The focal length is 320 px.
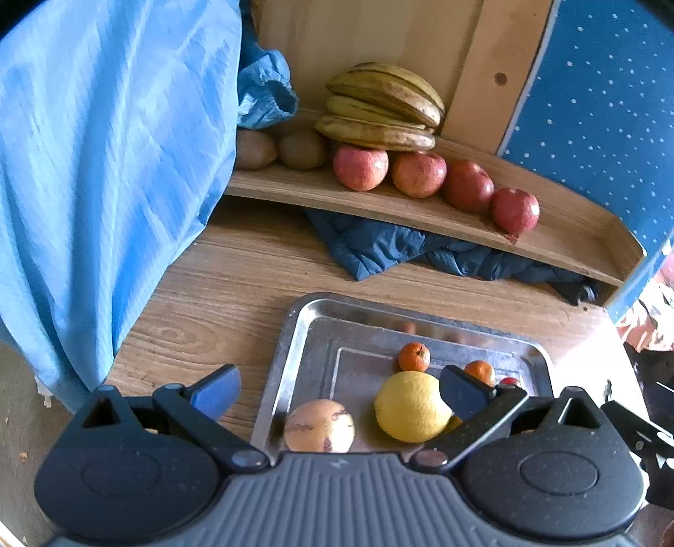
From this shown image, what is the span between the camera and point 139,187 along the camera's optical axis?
0.769 feet

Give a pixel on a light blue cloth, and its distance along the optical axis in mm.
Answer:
(105, 167), 157 mm

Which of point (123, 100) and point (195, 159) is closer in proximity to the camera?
point (123, 100)

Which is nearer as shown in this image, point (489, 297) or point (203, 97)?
point (203, 97)

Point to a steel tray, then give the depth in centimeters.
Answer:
[294, 332], 26.9 centimeters

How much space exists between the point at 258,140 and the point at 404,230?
0.659 feet

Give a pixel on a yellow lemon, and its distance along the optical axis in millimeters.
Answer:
(411, 407), 207 millimeters

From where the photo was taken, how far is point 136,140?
210 mm

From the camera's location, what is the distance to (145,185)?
0.239m

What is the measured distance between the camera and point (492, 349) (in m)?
0.312

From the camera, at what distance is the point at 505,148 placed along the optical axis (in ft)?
1.208

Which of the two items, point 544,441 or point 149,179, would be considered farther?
point 149,179

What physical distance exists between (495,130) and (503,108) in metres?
0.036

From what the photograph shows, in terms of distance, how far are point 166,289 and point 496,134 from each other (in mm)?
458

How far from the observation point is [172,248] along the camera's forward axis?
0.262m

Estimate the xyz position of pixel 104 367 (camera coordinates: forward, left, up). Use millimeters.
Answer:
(210, 205, -68)

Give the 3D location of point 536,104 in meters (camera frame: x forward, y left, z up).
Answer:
(0.304, -0.268, 0.253)

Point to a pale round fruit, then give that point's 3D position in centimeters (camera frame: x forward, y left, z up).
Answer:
(319, 425), at (19.2, 1.3, -8.9)

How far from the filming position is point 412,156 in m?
0.332

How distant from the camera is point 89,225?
0.567 ft

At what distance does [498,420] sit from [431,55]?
1.319 feet

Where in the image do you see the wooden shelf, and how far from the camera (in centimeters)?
[560, 236], 40.1 centimeters
